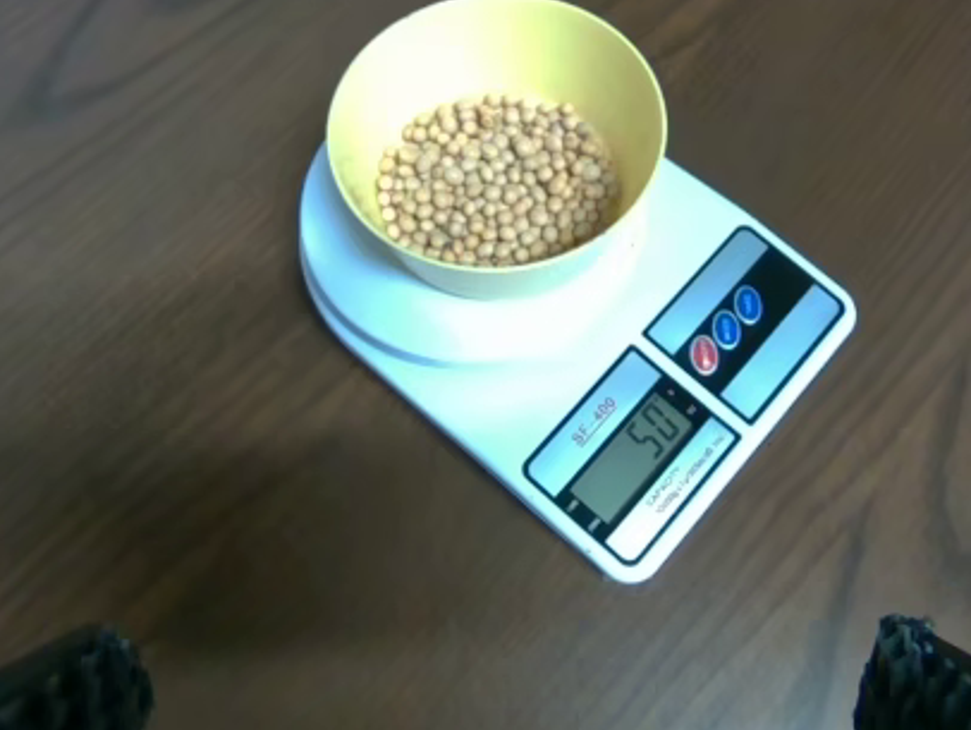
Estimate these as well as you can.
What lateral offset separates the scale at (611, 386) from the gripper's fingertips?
right by 40 mm
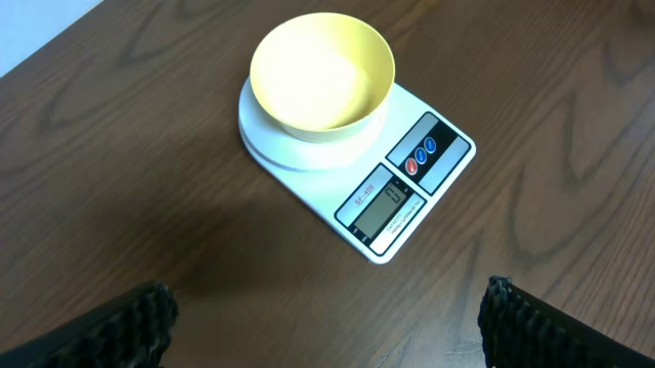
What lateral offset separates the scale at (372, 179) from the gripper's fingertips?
right by 38 mm
